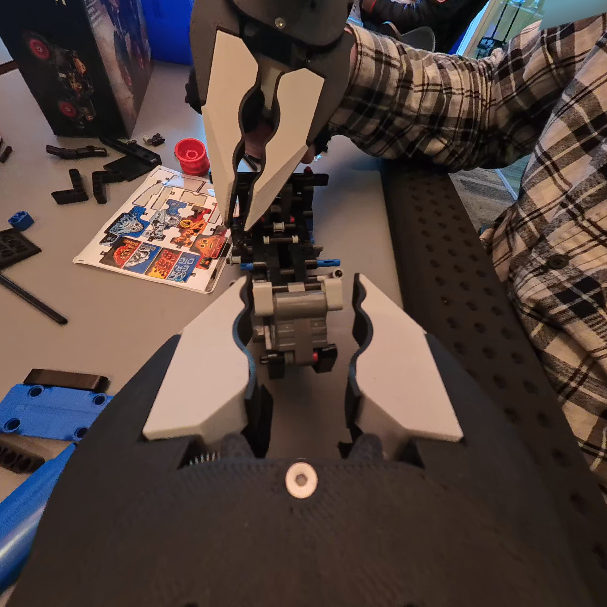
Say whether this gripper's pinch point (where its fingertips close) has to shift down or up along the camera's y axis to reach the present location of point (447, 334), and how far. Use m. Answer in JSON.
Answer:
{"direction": "down", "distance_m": 0.039}

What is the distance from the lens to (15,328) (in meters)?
0.159

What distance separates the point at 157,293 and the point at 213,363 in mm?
140

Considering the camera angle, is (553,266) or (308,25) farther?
(553,266)

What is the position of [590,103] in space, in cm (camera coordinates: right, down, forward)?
(23.9, -16.7, 21.2)

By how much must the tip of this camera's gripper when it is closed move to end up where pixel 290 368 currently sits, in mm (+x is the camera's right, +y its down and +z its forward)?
(-9, 61, 26)

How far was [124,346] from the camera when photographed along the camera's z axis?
164 mm

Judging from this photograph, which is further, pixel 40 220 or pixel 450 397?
pixel 40 220

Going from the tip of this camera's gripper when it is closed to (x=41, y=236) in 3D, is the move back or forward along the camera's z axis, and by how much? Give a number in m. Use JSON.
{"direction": "forward", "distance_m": 0.048}

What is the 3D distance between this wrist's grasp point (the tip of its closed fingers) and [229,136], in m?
0.091

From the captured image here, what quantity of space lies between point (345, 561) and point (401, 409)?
35 mm

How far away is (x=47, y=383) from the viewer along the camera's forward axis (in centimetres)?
14.0

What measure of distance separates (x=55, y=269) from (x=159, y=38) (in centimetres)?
46.9

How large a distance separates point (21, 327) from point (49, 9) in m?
0.259

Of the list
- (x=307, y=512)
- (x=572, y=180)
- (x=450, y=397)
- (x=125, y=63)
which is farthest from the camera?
(x=125, y=63)

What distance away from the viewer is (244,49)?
0.470 feet

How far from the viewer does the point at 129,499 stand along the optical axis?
0.163ft

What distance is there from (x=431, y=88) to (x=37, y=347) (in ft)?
1.353

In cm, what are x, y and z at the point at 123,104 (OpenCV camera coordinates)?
(-19.9, -22.0, 28.2)

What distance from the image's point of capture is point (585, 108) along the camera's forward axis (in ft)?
0.704

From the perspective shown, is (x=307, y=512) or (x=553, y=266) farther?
(x=553, y=266)

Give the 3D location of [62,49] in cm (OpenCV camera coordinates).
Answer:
(-21.3, -22.5, 22.5)

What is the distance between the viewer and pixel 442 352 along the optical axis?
8.3cm

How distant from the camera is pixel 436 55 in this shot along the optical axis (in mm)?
284

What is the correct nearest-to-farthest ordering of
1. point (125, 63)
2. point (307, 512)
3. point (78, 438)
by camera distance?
1. point (307, 512)
2. point (78, 438)
3. point (125, 63)

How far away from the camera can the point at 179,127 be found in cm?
32.9

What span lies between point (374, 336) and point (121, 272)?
0.198 meters
